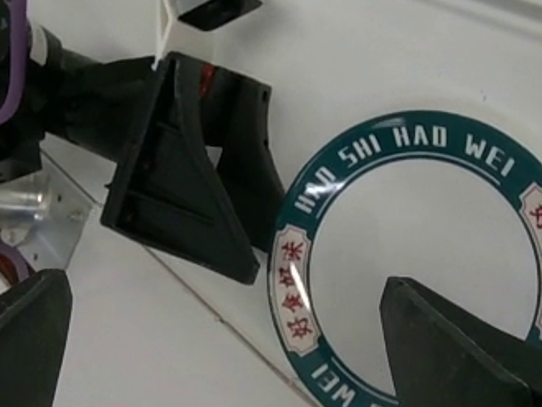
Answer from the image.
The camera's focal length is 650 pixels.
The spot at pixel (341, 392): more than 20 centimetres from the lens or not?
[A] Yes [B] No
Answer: A
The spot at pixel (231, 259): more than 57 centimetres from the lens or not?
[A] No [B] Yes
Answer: A
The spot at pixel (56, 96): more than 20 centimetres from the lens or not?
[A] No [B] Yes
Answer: B
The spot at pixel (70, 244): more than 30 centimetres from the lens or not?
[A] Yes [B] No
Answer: A
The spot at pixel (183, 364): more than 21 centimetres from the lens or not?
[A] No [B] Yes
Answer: B
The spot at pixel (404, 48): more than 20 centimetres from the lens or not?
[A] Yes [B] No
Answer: A
